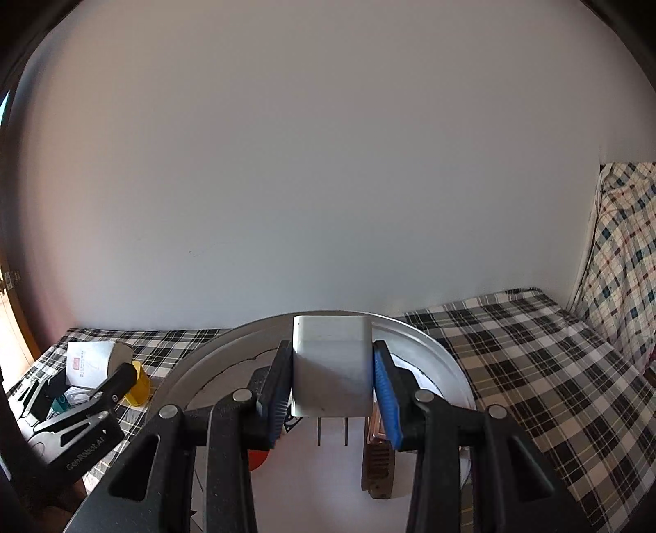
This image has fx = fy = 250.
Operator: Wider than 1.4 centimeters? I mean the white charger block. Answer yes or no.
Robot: Yes.
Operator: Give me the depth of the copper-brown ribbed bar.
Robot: About 14 centimeters.
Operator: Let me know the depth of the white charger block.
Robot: About 11 centimeters.
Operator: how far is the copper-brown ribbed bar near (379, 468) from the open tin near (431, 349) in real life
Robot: About 12 centimeters.
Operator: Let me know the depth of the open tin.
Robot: About 22 centimeters.
